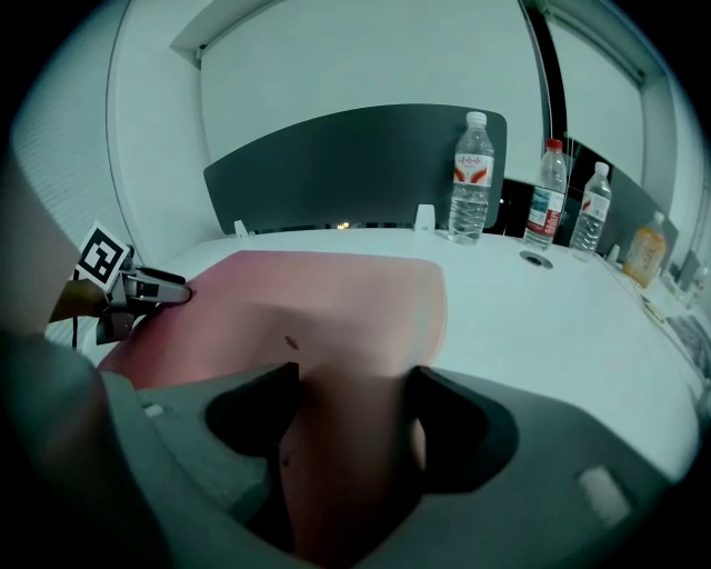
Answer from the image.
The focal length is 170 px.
The spot at pixel column 423, row 323 — depth? Give it in centimetres. A rough figure will do.
14cm
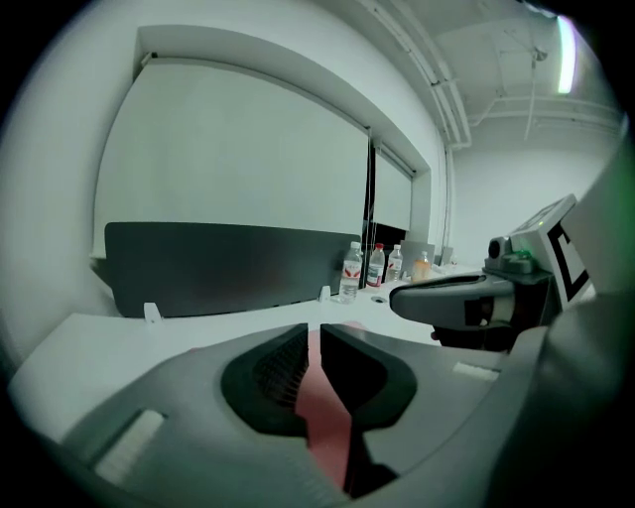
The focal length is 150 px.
The spot at pixel column 456, row 240 — depth? Give it in centimetres. A rough figure will do.
195cm
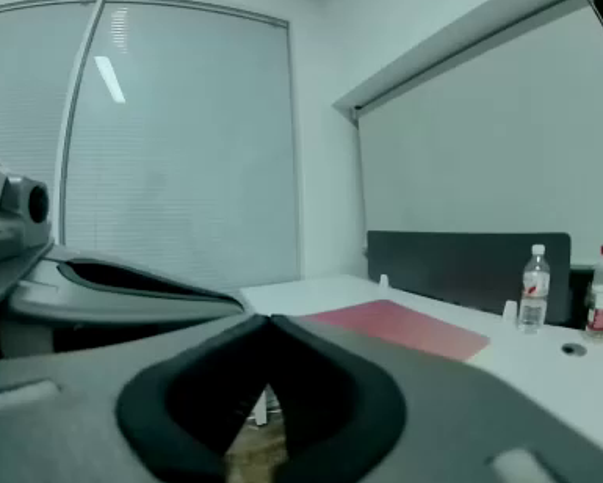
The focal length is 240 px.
The spot at pixel column 451, row 138 — depth? Give it in centimetres. A rough figure will do.
88cm
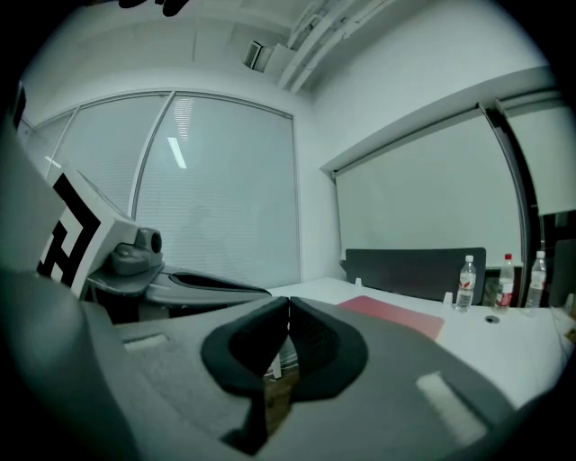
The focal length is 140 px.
The spot at pixel column 318, row 176 — depth? Give it in centimetres. A rough figure will do.
125cm
